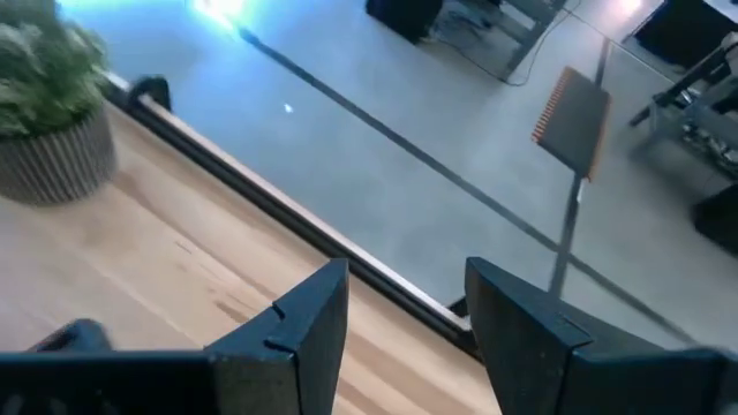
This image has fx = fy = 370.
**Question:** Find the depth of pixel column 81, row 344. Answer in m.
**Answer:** 0.206 m

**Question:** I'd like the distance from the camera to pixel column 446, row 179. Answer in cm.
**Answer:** 200.8 cm

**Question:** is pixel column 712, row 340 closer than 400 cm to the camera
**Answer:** yep

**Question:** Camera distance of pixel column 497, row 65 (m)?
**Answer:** 2.896 m

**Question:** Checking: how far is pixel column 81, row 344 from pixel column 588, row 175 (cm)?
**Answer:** 283.0 cm

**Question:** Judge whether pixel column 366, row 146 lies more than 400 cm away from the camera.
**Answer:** nope

